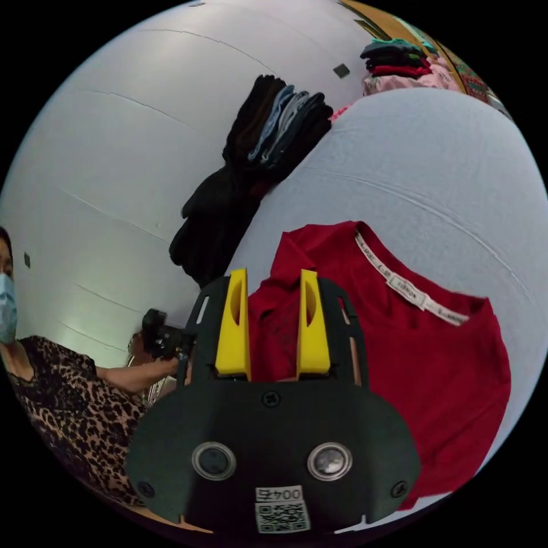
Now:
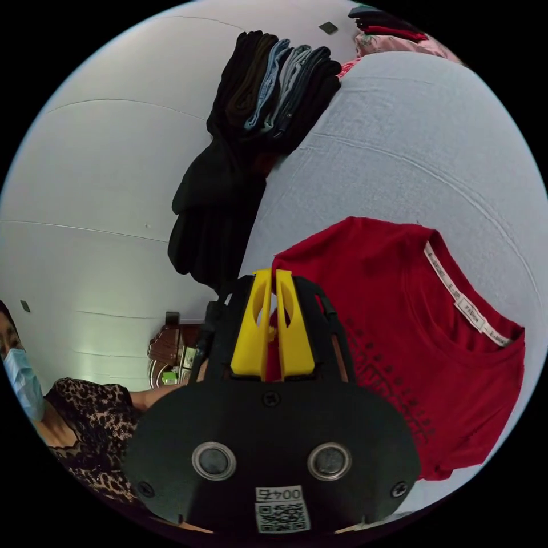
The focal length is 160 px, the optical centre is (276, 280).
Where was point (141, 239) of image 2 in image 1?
[149, 235]
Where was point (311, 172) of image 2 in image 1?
[291, 196]
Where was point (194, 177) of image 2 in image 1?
[202, 190]
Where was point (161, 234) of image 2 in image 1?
[167, 236]
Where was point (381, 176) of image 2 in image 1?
[336, 195]
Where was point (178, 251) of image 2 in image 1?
[177, 245]
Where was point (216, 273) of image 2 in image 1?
[204, 270]
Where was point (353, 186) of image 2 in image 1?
[315, 204]
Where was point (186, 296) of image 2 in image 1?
[176, 299]
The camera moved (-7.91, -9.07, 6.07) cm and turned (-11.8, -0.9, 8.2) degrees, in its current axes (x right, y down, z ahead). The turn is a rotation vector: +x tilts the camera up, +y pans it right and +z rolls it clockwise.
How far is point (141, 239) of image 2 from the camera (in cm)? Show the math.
In image 1: (149, 235)
Lens distortion: too large to triangulate
Depth: about 64.1 cm
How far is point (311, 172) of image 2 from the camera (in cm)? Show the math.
In image 1: (291, 196)
Lens distortion: too large to triangulate
Depth: about 34.4 cm
